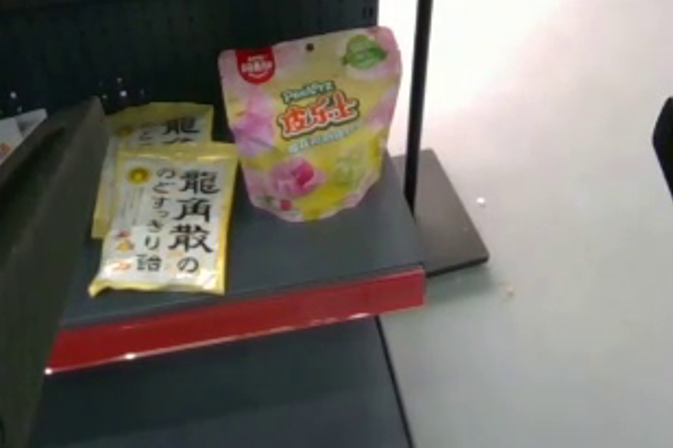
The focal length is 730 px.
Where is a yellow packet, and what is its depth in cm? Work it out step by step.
Position in the image: (166, 235)
Opposite edges: (114, 215), (227, 225)
Span in the image = √((227 − 114)² + (225 − 215)²) = 113 px
Real span ≈ 11.9 cm
Distance = focal length × real span / span in the image = 730 × 11.9 / 113 = 76.9 cm
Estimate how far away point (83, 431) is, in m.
1.066
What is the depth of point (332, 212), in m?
0.808
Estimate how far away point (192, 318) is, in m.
0.724
